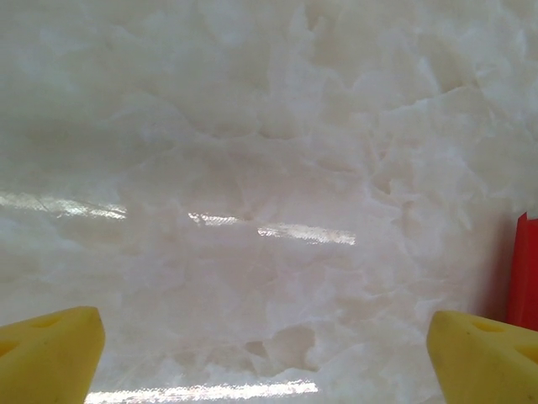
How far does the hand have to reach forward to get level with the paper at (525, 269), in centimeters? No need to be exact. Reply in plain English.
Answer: The remaining forward travel before the fingers are even with the paper at (525, 269) is 10 cm.
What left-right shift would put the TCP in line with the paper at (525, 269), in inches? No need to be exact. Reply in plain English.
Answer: Centering the tool tip on the paper at (525, 269) calls for a sideways translation of 7 in right.
